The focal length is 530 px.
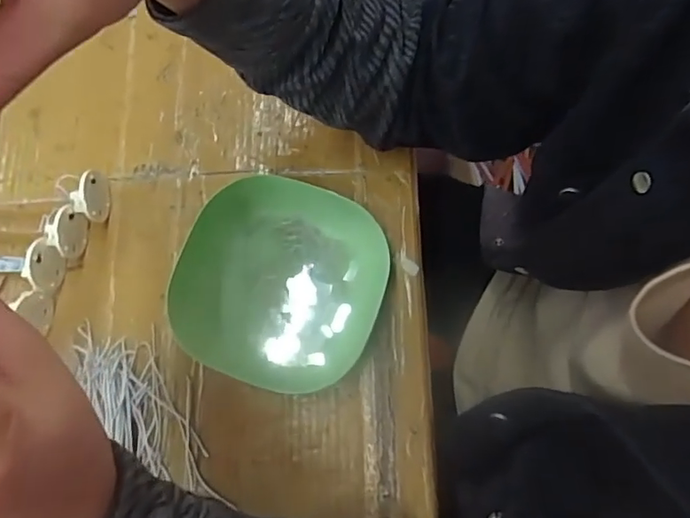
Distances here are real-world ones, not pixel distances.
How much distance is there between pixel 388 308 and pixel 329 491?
13.2cm

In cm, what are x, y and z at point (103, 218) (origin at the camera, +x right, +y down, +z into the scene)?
(-18.4, -3.1, 40.4)

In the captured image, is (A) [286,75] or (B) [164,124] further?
(B) [164,124]

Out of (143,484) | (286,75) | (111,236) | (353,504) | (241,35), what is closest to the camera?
(143,484)

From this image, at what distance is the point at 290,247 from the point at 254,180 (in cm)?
5.6

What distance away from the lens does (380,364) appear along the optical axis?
14.92 inches

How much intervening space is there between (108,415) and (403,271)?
0.226m

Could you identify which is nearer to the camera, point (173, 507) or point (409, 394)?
point (173, 507)

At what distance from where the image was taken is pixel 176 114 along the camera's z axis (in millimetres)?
433

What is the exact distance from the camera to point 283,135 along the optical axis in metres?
0.426

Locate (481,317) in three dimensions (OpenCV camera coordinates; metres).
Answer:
(0.135, 0.058, 0.526)

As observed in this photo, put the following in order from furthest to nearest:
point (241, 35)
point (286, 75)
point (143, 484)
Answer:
point (286, 75) → point (241, 35) → point (143, 484)

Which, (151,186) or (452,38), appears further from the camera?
(151,186)

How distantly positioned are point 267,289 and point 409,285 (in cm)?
10.4

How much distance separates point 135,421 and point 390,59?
292mm

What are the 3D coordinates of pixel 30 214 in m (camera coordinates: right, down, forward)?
(-0.245, -0.035, 0.414)

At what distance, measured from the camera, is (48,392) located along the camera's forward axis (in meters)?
0.151

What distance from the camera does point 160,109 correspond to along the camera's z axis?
43.3 centimetres

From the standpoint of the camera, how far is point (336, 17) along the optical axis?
0.278m

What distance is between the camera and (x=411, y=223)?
406 mm

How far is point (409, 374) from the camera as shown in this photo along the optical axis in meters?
0.376

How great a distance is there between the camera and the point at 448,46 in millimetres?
313

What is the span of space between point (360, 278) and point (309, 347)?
0.062m
